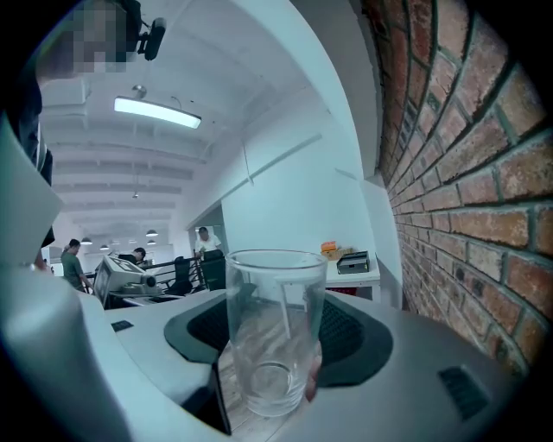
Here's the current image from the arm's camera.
Input: Quick one: the surface at (308, 167) nearer the lens than the surface at (166, 291)?
(A) Yes
(B) No
Output: A
Input: Estimate how far from the lens the surface at (255, 208) is.
(A) 197 cm
(B) 399 cm
Output: A
Input: is the camera less than 600 cm away from the surface at (162, 279)
(A) No
(B) Yes
Output: B
Input: farther from camera: the surface at (284, 277) or the surface at (283, 222)?
(A) the surface at (283, 222)
(B) the surface at (284, 277)
Output: A
Input: Range to the surface at (386, 206)?
(A) 85 cm
(B) 40 cm
Output: A
Input: Between the surface at (386, 206) and the surface at (308, 167), how far is it?
(A) 50 cm
(B) 90 cm
Output: B
Input: Work out how far the surface at (283, 222) is from the surface at (255, 208).
(A) 33 cm
(B) 56 cm
(C) 96 cm
Output: B
Input: Measure the surface at (284, 277) to the surface at (162, 279), straight line.
(A) 231 cm
(B) 439 cm
Output: B
